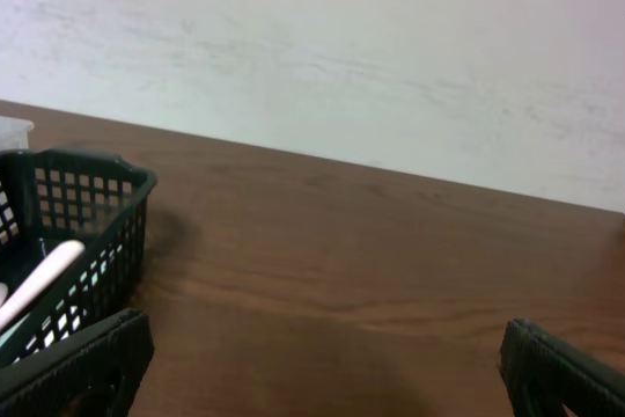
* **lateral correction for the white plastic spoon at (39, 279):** Left.
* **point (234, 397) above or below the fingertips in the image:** Below.
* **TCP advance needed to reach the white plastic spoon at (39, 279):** 16 centimeters.
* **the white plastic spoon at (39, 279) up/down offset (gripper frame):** Down: 10 centimeters.
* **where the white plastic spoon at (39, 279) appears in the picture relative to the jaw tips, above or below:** Above.
